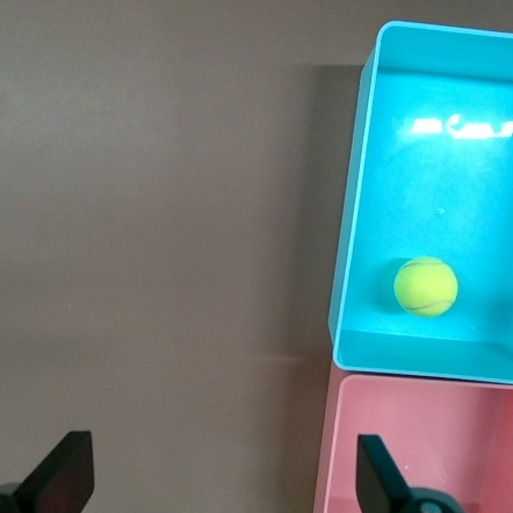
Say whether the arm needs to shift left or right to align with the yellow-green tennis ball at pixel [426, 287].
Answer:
That's right.
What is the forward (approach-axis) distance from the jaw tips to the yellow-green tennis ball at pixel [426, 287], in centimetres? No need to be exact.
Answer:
31 centimetres along the approach axis.
